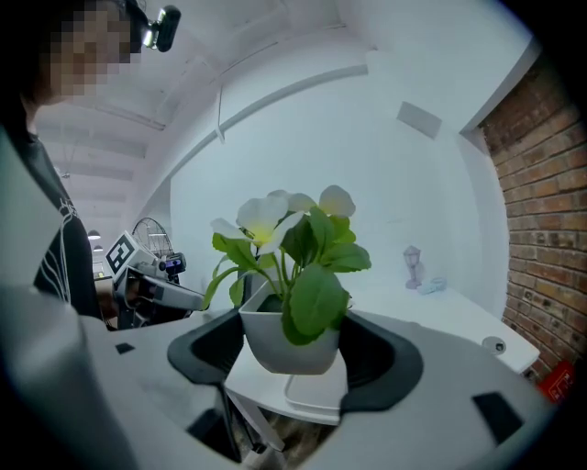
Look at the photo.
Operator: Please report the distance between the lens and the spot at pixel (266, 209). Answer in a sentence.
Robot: The camera's distance to the spot at pixel (266, 209) comes out to 4.0 inches.
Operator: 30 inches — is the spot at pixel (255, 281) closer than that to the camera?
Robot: yes
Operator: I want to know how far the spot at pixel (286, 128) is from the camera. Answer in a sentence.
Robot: As far as I can tell, the spot at pixel (286, 128) is 29.4 inches from the camera.
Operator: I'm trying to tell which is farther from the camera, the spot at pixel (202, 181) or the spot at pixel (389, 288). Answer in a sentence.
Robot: Of the spot at pixel (202, 181) and the spot at pixel (389, 288), the one with the larger depth is the spot at pixel (202, 181).
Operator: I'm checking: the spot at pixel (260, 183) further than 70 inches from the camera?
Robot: no
